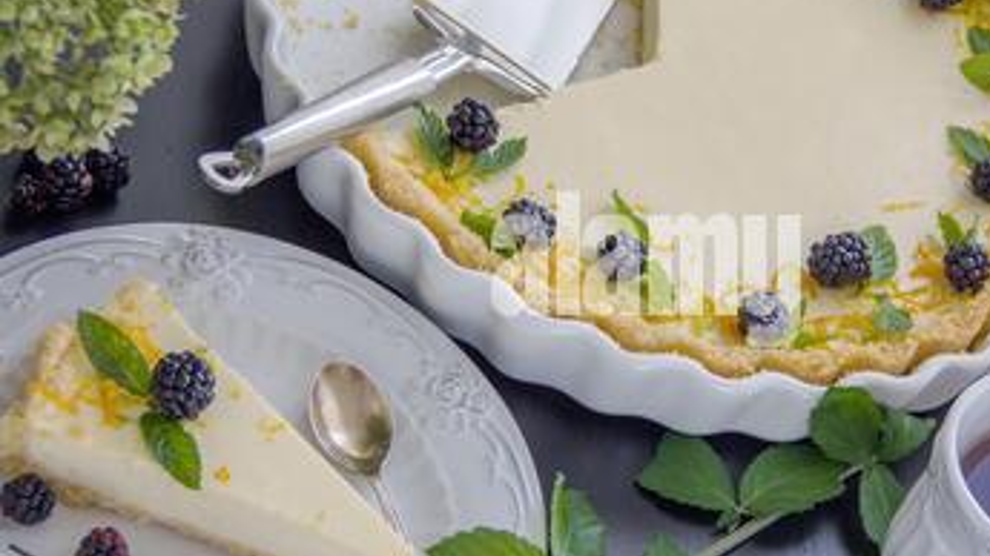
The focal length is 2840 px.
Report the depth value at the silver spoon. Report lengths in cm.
93.2 cm
